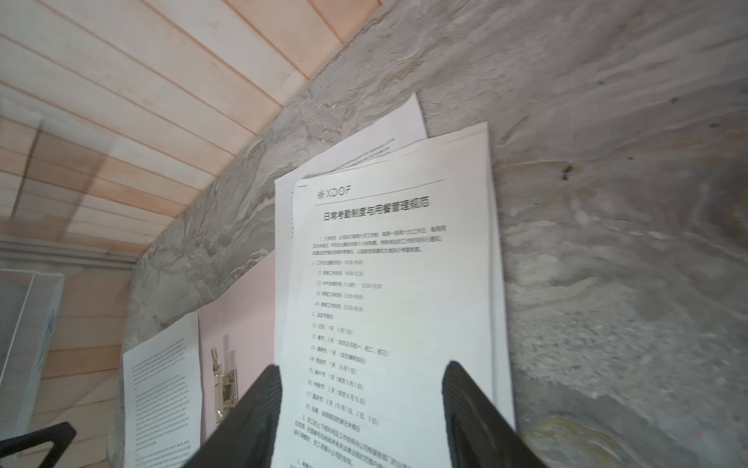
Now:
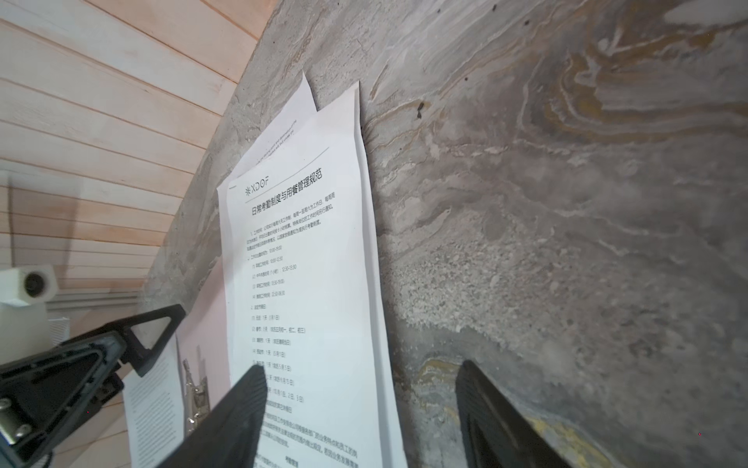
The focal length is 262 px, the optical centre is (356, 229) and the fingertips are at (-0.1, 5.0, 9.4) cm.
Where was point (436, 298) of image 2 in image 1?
[569, 360]
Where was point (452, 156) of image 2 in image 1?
[604, 228]
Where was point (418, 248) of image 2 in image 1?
[550, 306]
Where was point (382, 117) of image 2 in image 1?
[515, 166]
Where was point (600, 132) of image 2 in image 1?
out of view
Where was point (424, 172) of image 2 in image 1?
[566, 234]
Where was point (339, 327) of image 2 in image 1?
[434, 359]
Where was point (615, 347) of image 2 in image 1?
out of view
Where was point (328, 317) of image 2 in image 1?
[421, 347]
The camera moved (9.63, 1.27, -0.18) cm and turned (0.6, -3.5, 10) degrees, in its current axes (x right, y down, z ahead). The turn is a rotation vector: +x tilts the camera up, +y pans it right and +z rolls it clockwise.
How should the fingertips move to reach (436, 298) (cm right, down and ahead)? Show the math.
Same point in image 1: (569, 360)
Lens distortion: small
Corrected for the turn = (569, 360) rotated by (-0.6, 3.5, -10) degrees = (620, 328)
Disparity in x = 620 − 436 = 184 px
Pixels from centre = 620 − 356 = 264 px
Depth = (focal length × move right − pixels from centre × move ahead) / disparity = (262 × 9.63 − 264 × (-0.18)) / 184 = (2523.06 − (-47.52)) / 184 = 2570.58 / 184 = 14.0 cm
Right of the camera ≈ 4.3 cm
Down from the camera ≈ 3.5 cm
From the fingertips = (right, down, depth) − fingertips = (4.3, 3.5, 14.0) − (-0.1, 5.0, 9.4) = (4.4, -1.5, 4.6) cm
Between the fingers? no
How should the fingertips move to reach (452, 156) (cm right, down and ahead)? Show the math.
Same point in image 1: (604, 228)
Lens distortion: small
Corrected for the turn = (604, 228) rotated by (-0.6, 3.5, -10) degrees = (632, 184)
Disparity in x = 632 − 452 = 180 px
Pixels from centre = 632 − 356 = 276 px
Depth = (focal length × move right − pixels from centre × move ahead) / disparity = (262 × 9.63 − 276 × (-0.18)) / 180 = (2523.06 − (-49.68)) / 180 = 2572.74 / 180 = 14.3 cm
Right of the camera ≈ 5.3 cm
Down from the camera ≈ -3.7 cm
From the fingertips = (right, down, depth) − fingertips = (5.3, -3.7, 14.3) − (-0.1, 5.0, 9.4) = (5.4, -8.7, 4.9) cm
Between the fingers? no
